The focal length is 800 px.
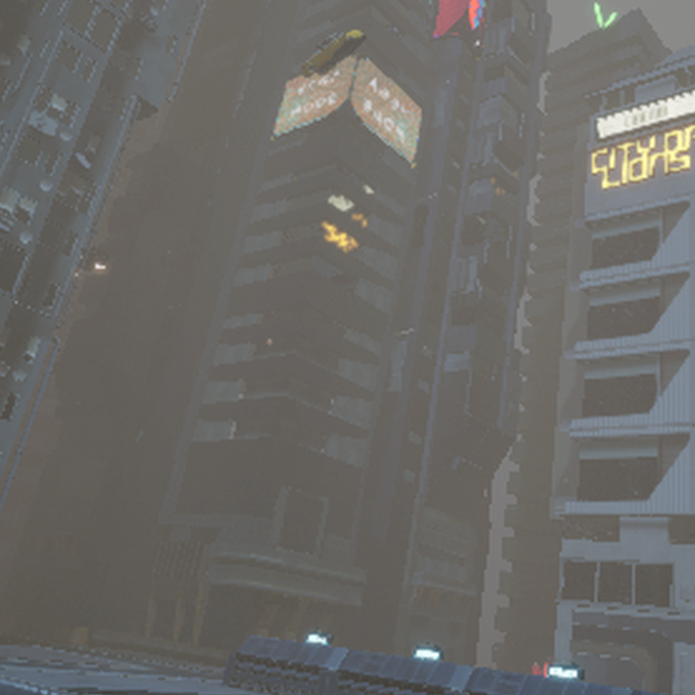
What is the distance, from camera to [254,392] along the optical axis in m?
57.8

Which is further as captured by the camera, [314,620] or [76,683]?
[314,620]

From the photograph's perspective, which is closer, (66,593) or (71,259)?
(71,259)

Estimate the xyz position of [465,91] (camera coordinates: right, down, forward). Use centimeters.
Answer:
(1078, -2320, 6928)

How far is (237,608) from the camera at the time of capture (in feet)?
167

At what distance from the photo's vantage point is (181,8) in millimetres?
51899

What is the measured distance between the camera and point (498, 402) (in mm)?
61953

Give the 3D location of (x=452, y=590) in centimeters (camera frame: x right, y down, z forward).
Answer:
(792, 1693, 5855)

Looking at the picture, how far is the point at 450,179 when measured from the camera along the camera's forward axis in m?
66.2

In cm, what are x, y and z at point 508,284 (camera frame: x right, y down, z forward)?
(1355, -544, 6493)

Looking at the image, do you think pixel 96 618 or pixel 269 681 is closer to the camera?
pixel 269 681

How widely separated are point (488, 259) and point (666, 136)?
17.5 metres

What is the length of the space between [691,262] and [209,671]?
133 ft

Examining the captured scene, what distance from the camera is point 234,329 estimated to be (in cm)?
6101

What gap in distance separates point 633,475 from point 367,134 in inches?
1301

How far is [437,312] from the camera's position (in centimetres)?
6302

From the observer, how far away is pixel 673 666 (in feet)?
157

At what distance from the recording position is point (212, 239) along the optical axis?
63.2 m

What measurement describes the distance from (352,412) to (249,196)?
19770 mm

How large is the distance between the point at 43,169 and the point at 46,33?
26.9ft

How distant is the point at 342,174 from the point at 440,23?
73.9ft

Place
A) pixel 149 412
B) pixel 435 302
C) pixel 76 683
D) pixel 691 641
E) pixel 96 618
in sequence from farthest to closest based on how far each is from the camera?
pixel 435 302, pixel 149 412, pixel 96 618, pixel 691 641, pixel 76 683

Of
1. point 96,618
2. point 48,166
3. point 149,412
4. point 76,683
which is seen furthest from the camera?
point 149,412
